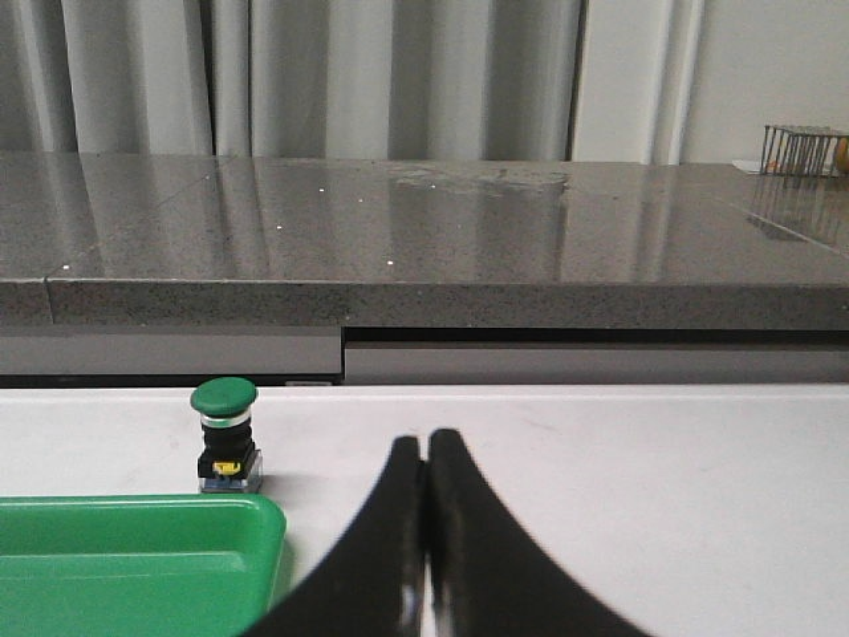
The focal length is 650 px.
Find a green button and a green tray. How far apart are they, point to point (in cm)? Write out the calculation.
Green button: at (222, 397), depth ~ 39.1 cm
Green tray: at (134, 564), depth ~ 36.9 cm
Difference across the image ~ 9.9 cm
Depth difference = 39.1 - 36.9 = 2.2 cm
Total distance = sqrt(difference across the image**2 + depth difference**2) = sqrt(9.9**2 + 2.2**2) = 10.1 cm
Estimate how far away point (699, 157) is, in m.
1.097
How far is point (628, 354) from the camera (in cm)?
57.3
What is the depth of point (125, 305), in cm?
51.8
